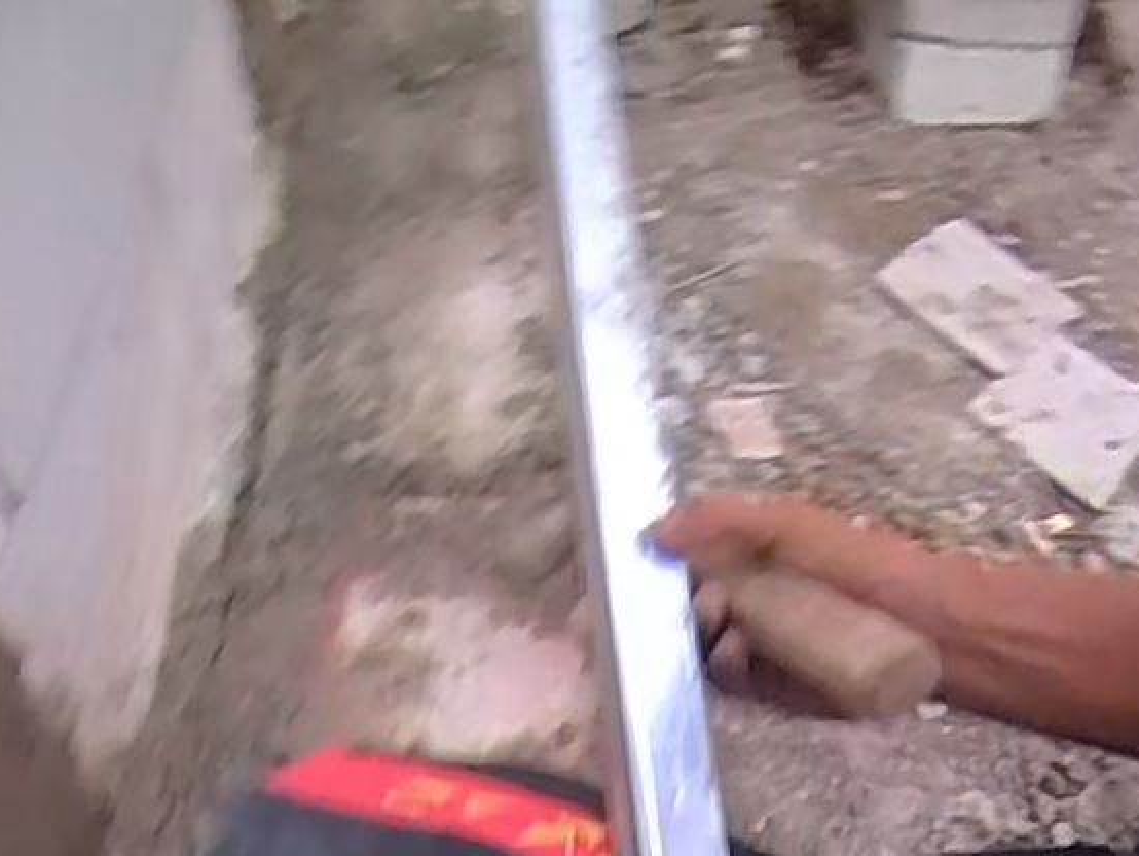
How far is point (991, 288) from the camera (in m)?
1.312
